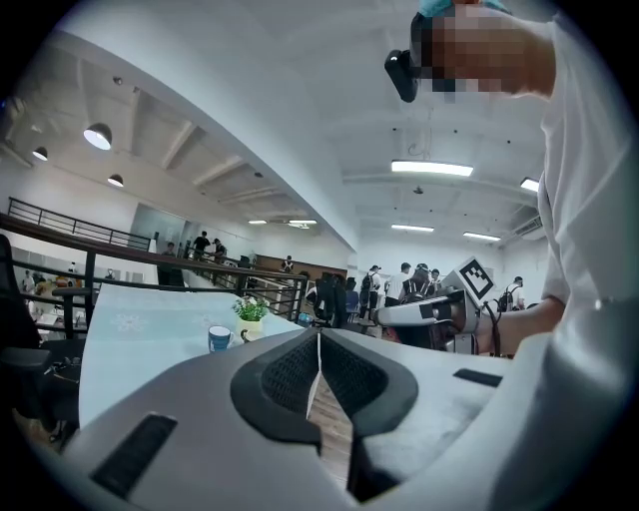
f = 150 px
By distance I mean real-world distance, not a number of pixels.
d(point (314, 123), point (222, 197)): 5.60 meters
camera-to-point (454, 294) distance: 0.16 meters
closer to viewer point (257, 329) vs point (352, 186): point (257, 329)
